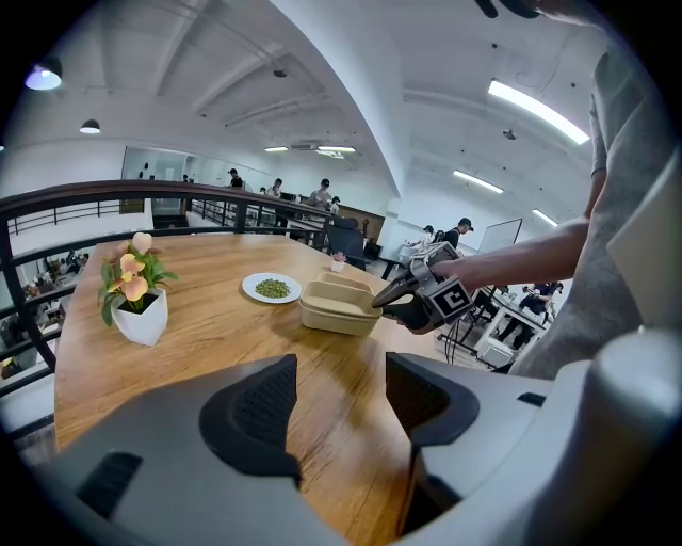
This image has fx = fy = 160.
So how far away from us is the spot at pixel (x=481, y=328) in this picture?
(1) 1.41 m (2) 2.33 m
(2)
how about the spot at pixel (x=336, y=153), is it farther than 10 m from the camera
(1) Yes (2) No
(2)
I want to know how far the spot at pixel (x=418, y=193) is from the camera.
(1) 4.14 m (2) 13.98 m (3) 7.61 m
(1)
The spot at pixel (x=392, y=247) — depth?
(1) 7.32 m (2) 4.79 m
(2)
From the camera, how far is the spot at pixel (x=419, y=370)?
(1) 0.06 m (2) 0.03 m
(1)
How far does the spot at pixel (x=244, y=170) lie from the point of view of this shot?
(1) 5.14 m (2) 3.25 m
(1)
camera to the spot at pixel (x=404, y=246) distance pls
(1) 4.52 m (2) 2.45 m (3) 1.33 m (4) 8.31 m
(1)
